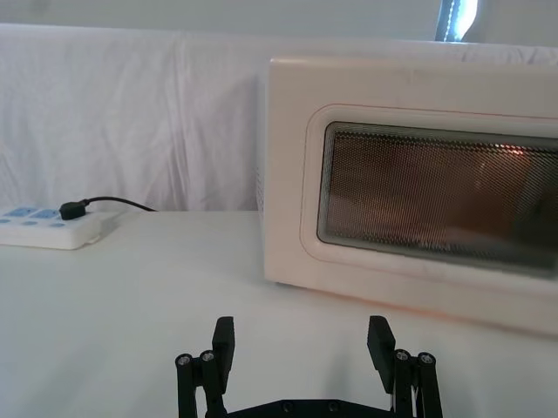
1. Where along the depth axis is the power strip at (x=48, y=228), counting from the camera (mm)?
477
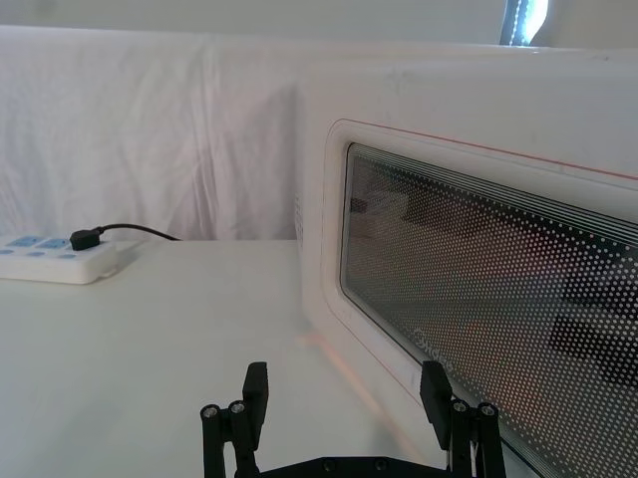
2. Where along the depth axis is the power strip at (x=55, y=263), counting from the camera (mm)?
477
